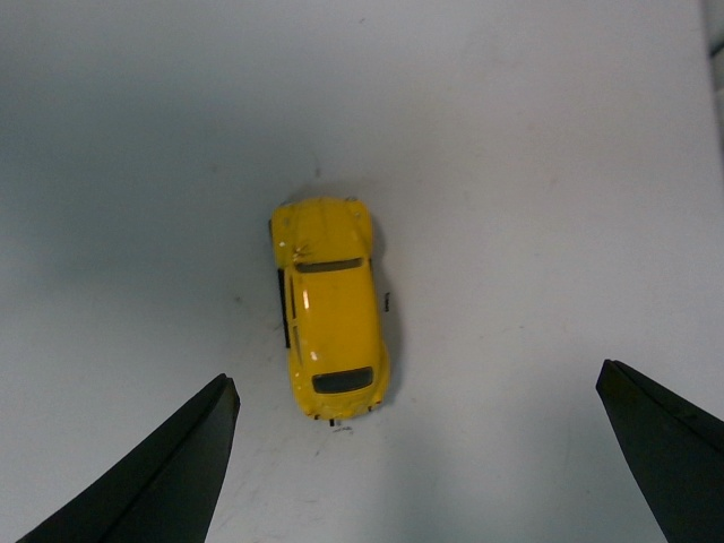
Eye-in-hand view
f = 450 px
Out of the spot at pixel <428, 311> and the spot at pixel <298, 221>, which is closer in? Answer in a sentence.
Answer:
Out of the spot at pixel <428, 311> and the spot at pixel <298, 221>, closest to the camera is the spot at pixel <298, 221>.
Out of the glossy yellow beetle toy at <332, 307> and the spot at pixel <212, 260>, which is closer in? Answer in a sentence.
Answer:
Out of the glossy yellow beetle toy at <332, 307> and the spot at pixel <212, 260>, closest to the camera is the glossy yellow beetle toy at <332, 307>.
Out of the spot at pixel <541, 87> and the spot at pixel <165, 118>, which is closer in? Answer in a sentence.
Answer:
Out of the spot at pixel <541, 87> and the spot at pixel <165, 118>, closest to the camera is the spot at pixel <165, 118>.
